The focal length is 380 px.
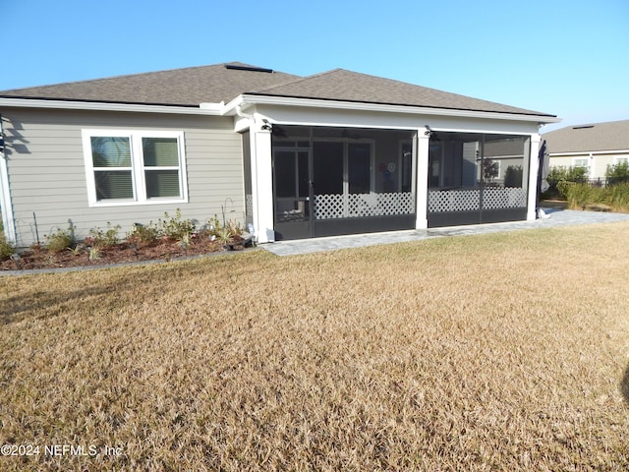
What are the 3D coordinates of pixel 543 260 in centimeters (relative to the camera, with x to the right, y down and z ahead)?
(429, 45, 704)

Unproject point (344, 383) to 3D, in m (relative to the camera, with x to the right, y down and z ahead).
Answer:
(0.24, 1.17, 3.01)

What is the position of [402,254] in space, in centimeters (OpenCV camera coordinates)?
(179, 37, 766)

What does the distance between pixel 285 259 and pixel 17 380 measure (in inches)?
186

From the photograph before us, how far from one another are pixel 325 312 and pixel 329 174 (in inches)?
366

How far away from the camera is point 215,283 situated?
19.0ft

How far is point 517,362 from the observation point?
3285 millimetres

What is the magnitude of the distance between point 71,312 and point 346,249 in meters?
5.18

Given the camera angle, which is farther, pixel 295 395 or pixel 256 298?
pixel 256 298

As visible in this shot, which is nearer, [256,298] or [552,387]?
[552,387]

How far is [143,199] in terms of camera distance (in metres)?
9.07

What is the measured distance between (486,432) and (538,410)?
1.65 feet

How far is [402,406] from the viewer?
2.70 meters

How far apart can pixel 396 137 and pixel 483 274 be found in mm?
8851

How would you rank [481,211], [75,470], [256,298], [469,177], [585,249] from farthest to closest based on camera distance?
[469,177] > [481,211] > [585,249] > [256,298] > [75,470]

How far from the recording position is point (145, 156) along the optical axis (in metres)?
8.95

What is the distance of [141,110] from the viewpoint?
8453 mm

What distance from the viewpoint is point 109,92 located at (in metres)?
8.77

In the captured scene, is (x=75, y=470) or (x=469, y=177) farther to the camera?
(x=469, y=177)

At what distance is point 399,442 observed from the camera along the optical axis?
2348mm

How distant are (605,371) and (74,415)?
13.5ft

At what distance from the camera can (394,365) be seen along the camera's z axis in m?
3.27

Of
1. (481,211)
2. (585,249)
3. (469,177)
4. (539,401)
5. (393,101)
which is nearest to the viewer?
(539,401)
